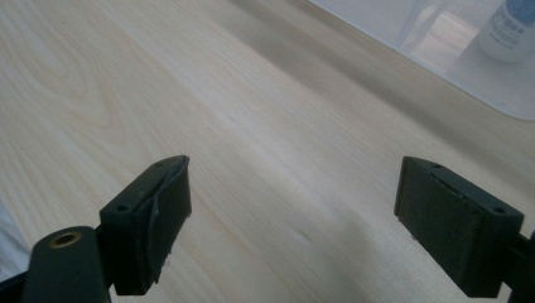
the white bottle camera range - 15.0 centimeters.
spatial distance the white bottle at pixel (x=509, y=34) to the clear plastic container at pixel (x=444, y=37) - 3.0 centimeters.
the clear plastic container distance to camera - 16.9 centimeters.
